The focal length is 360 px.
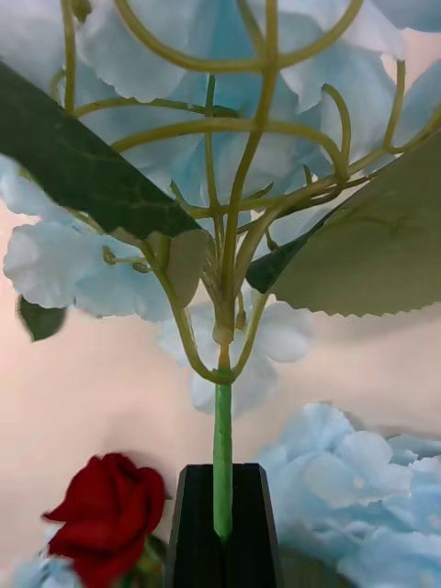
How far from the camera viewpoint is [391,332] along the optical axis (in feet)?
0.63

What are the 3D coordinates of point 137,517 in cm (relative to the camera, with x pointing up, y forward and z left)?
(-16.5, 26.6, 5.8)

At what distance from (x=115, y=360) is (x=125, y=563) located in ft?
0.47

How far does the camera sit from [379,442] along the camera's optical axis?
0.606 ft

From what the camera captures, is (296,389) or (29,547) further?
(29,547)

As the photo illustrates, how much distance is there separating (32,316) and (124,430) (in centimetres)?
13.5

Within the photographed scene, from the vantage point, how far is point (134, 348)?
0.28 m

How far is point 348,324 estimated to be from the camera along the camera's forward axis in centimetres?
20.2

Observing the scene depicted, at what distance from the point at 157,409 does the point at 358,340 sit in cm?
16.3

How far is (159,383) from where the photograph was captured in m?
0.28

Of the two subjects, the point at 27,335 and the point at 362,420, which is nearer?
the point at 362,420

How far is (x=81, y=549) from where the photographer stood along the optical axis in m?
0.26

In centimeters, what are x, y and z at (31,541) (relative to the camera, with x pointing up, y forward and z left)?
(-28.7, 41.6, 21.5)

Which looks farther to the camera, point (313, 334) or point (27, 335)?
point (27, 335)

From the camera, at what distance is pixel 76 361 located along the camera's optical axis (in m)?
0.32

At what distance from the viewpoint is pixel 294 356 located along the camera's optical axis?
220 mm

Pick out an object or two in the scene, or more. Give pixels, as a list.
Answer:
- blue flower [239,139]

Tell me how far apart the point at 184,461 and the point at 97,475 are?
0.07m
